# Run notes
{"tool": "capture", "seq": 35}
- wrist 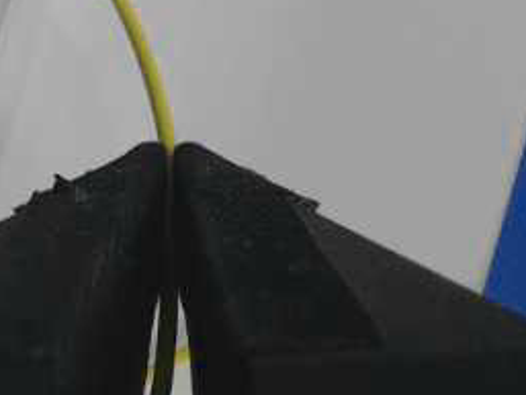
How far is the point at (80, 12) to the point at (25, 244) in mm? roughly 102 millimeters
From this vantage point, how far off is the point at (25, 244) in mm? roughly 108 millimeters
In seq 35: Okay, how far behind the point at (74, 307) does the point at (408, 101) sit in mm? roughly 129 millimeters
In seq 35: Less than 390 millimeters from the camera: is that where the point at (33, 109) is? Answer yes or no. yes
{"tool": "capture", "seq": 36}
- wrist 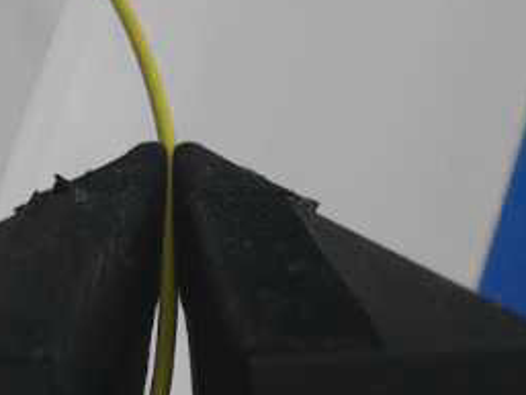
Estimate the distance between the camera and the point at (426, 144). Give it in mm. roughly 236 millimeters
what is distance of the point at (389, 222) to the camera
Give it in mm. roughly 234 millimeters
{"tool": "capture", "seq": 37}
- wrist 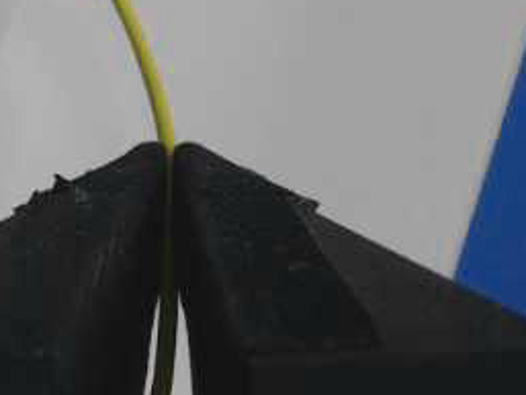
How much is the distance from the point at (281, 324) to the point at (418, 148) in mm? roughly 126 millimeters
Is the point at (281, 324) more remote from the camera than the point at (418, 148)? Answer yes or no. no
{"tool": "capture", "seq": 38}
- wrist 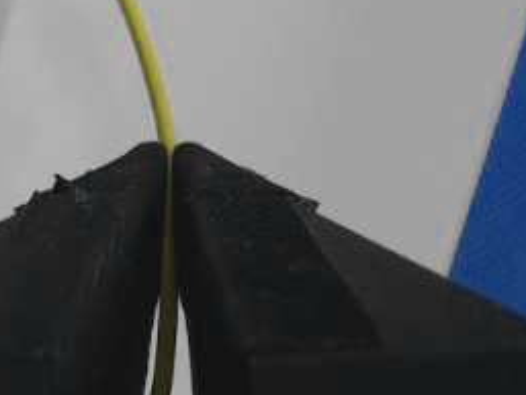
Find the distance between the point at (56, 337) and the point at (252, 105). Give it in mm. roughly 121 millimeters
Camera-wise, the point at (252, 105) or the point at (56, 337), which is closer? the point at (56, 337)
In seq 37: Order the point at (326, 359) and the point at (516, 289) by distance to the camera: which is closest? the point at (326, 359)
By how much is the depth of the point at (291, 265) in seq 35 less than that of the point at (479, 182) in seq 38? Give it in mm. 110 millimeters
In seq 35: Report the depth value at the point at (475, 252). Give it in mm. roughly 221 millimeters
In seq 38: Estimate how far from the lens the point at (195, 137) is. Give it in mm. roughly 196 millimeters
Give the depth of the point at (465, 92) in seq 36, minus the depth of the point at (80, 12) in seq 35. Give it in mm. 34 millimeters
